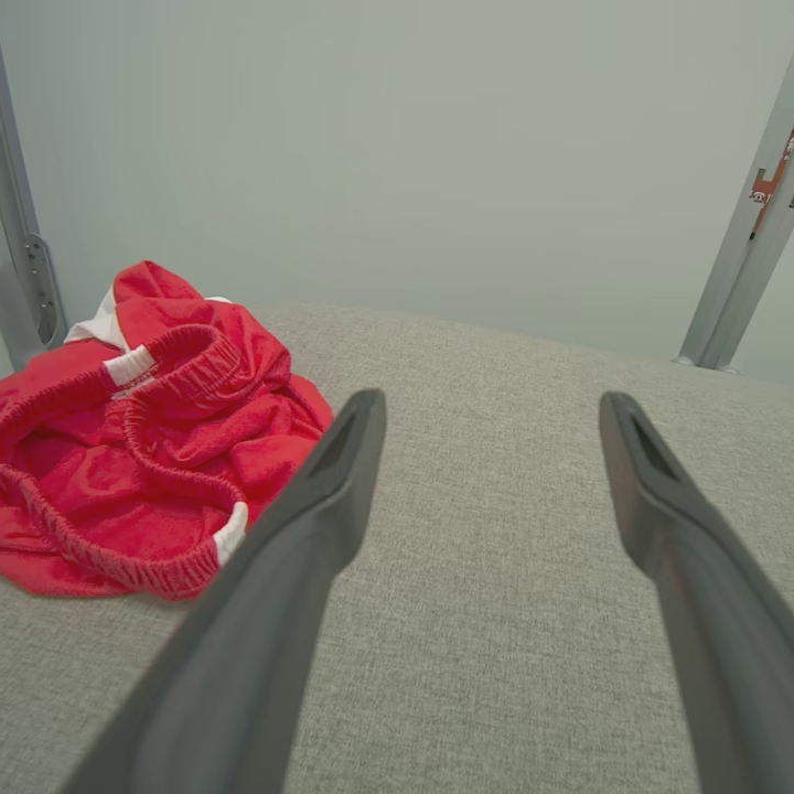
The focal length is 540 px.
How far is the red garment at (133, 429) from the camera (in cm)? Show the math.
True size ≈ 15.8 cm
Edge pixels: (15, 581), (231, 304)
Size in the image = √((231 - 15)² + (581 - 304)²) = 351 px
Depth = focal length · true size / size in the image = 540 · 15.8 / 351 = 24.3 cm
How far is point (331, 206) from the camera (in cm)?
72.3
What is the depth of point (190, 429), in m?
0.25
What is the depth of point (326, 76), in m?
0.65
